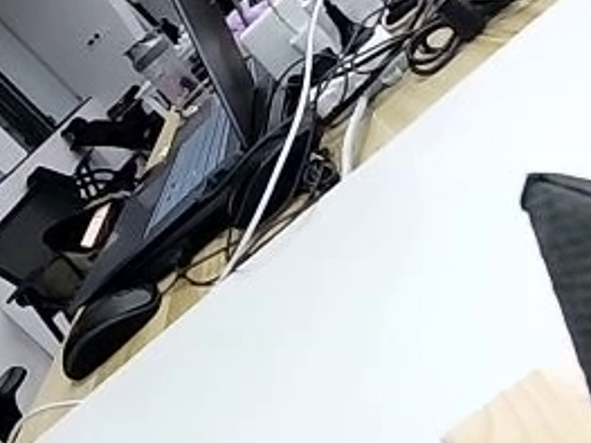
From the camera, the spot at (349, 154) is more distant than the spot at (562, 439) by 33.9 centimeters.
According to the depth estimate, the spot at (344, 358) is 32.0 centimeters from the camera.
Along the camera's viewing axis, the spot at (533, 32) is 43.6 centimeters out.
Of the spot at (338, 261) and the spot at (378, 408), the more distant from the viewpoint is the spot at (338, 261).
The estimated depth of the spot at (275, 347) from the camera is 37.8 centimeters.
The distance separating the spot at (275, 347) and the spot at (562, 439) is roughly 20.5 centimeters.
